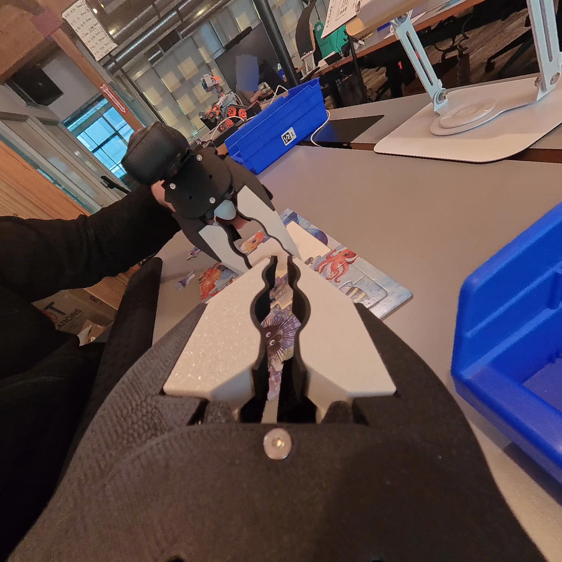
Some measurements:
The surface at (498,61): more than 100 cm from the lens or not? (yes/no)
yes
Is it more than 3 cm from the camera to the surface at (414,354)? (yes/no)
yes
i need the depth for the surface at (467,69)
145.9 cm
Range to the surface at (140,384)?
6.4 cm
Verify: the surface at (346,169) has smaller depth from the camera than the surface at (94,7). (yes/no)
yes
Please determine how far apart the surface at (346,169) and the surface at (285,364) are.
36.3 cm
Using depth, how far is the surface at (414,354) from the surface at (467,69)?
221.8 cm
What distance separates the surface at (285,364) from the camera?
22.4 cm
